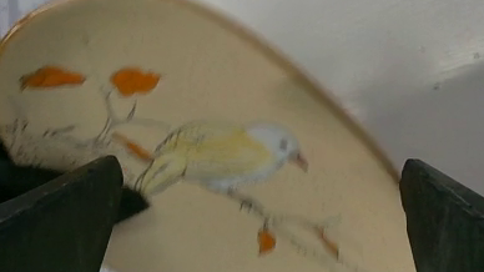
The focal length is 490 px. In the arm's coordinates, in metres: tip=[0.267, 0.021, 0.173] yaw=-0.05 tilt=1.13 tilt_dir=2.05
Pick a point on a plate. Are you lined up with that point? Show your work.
Plate: at (230, 196)
Where the gripper would land if lowered straight down: (348, 158)
Offset right in the picture ≈ -0.062 m
Offset up in the picture ≈ -0.020 m
Picture right, in the arm's axes = (cos(yaw), sin(yaw)) = (cos(-0.05), sin(-0.05)) = (0.999, -0.050)
Picture up, in the arm's axes = (-sin(yaw), cos(yaw)) = (0.050, 0.999)
Move = offset right * picture right + offset up * picture up = -0.062 * (0.999, -0.050) + (-0.020) * (0.050, 0.999) = (-0.063, -0.017) m
Goal = tip + move = (0.267, 0.021) + (-0.063, -0.017) = (0.204, 0.004) m
Length of the move = sqrt((-0.063)^2 + (-0.017)^2) = 0.065 m
Lined up (within 0.02 m)? 0.065 >= 0.02, so no
